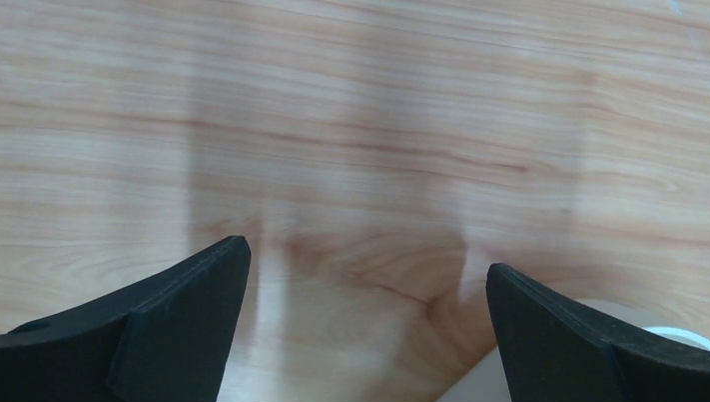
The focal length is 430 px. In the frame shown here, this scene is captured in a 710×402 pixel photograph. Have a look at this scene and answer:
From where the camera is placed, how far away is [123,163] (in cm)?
15.1

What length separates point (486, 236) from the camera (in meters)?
0.16

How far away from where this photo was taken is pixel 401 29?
0.510 feet

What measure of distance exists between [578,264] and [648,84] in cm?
7.5

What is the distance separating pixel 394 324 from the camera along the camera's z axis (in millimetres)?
164

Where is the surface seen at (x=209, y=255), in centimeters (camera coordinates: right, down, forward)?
(-4.8, 1.8, 14.2)

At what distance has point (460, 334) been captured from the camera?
0.17m

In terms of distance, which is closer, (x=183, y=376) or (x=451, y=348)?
(x=183, y=376)

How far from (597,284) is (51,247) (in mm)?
206

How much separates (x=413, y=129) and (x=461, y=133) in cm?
1.8

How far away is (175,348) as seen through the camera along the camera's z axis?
10.9 cm

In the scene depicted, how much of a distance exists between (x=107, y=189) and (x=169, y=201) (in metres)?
0.02

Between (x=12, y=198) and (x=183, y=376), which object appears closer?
(x=183, y=376)

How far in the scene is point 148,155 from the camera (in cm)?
15.1

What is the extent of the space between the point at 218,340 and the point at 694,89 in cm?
20.4

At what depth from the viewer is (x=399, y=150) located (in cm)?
15.9

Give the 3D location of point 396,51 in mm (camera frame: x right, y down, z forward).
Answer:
(15, -54, 156)

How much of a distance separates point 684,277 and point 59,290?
242 mm

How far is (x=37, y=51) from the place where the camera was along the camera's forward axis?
14.6cm

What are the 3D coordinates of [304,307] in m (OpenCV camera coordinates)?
(-0.019, 0.040, 0.160)

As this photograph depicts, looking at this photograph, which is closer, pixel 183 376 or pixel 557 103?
pixel 183 376
